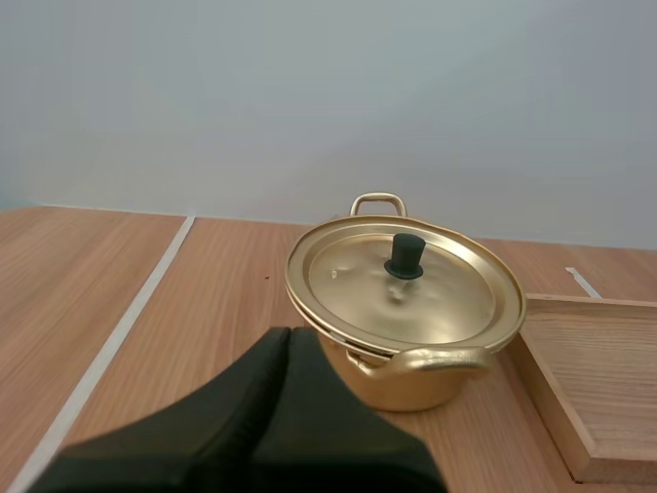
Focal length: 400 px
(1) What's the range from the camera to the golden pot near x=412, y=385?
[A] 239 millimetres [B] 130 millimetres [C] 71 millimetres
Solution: [A] 239 millimetres
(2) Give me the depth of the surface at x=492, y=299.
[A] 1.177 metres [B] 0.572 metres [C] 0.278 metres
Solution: [C] 0.278 metres
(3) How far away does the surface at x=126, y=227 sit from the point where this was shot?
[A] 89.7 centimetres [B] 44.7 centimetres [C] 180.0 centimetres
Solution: [B] 44.7 centimetres
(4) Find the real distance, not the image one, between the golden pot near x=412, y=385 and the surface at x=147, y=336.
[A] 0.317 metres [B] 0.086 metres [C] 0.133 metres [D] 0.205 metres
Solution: [D] 0.205 metres
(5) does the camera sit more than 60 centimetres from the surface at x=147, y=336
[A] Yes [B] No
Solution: [B] No
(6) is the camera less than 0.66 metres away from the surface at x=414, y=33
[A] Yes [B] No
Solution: [A] Yes
